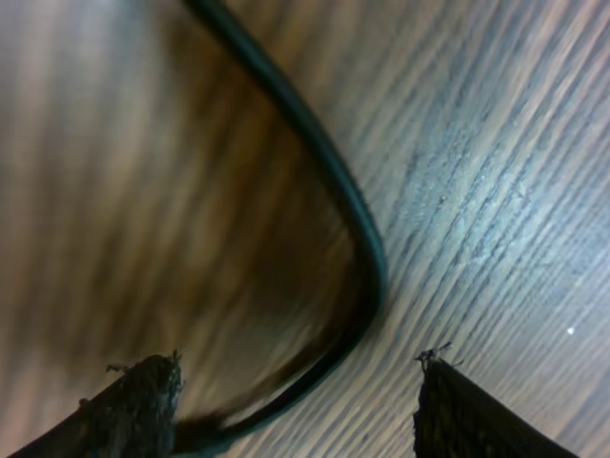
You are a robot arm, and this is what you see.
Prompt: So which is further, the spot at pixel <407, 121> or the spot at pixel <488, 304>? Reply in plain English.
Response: The spot at pixel <488, 304>, by depth.

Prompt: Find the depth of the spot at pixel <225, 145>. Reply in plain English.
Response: It's about 8.2 centimeters away.

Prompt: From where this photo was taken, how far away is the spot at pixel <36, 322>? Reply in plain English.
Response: 9.7 centimeters.

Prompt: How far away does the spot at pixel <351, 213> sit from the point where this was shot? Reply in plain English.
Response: About 9.1 centimeters.

